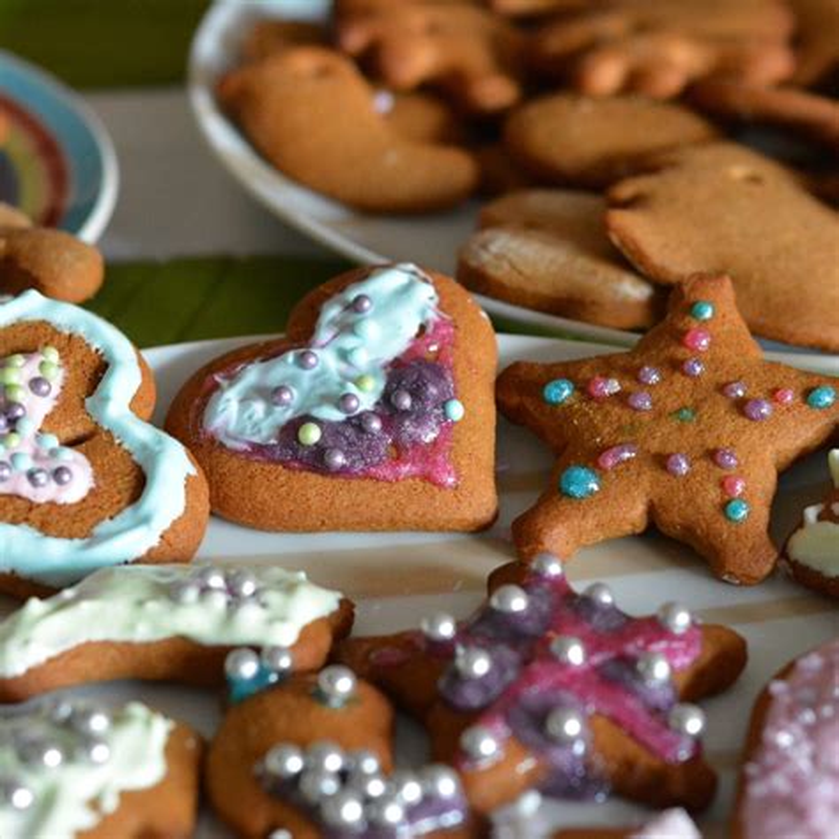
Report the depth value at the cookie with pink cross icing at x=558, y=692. 0.341 metres
